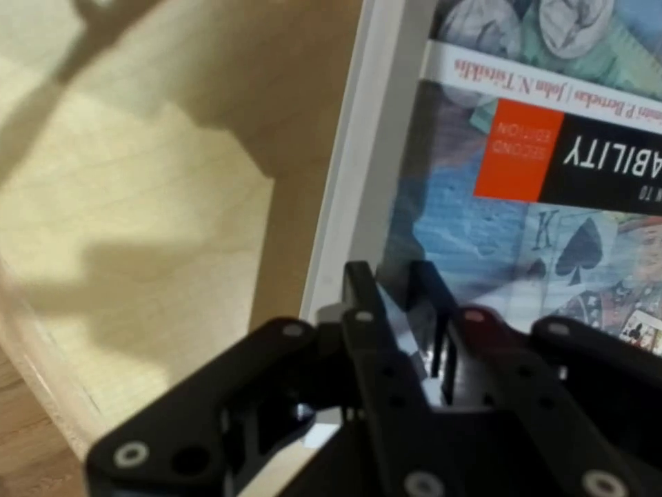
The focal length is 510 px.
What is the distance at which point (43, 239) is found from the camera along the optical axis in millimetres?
182

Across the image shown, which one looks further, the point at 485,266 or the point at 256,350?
the point at 485,266

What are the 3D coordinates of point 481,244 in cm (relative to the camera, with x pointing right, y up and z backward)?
(5.2, 0.2, -18.0)

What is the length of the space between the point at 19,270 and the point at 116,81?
0.079m

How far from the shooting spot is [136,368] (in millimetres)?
210

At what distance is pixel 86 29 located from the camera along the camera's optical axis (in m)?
0.165

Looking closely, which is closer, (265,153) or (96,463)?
(96,463)

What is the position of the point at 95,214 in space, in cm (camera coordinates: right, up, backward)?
(-8.8, 1.3, -18.5)

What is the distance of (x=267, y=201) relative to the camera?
205 mm

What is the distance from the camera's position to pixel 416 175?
159 millimetres

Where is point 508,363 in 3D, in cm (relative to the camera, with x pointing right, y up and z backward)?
(3.6, -2.3, -10.4)

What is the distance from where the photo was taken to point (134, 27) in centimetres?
16.9

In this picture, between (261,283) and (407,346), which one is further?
(261,283)

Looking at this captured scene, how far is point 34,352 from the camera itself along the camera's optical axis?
0.193m

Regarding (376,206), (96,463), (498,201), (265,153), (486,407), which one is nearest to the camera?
(96,463)

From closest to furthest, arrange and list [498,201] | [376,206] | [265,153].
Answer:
[376,206], [498,201], [265,153]

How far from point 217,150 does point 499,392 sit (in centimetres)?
13.6

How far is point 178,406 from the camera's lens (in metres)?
0.092

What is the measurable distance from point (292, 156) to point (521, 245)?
3.64 inches

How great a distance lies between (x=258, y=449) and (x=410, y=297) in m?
0.080

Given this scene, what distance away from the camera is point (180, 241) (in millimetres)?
199

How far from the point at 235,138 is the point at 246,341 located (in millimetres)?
102
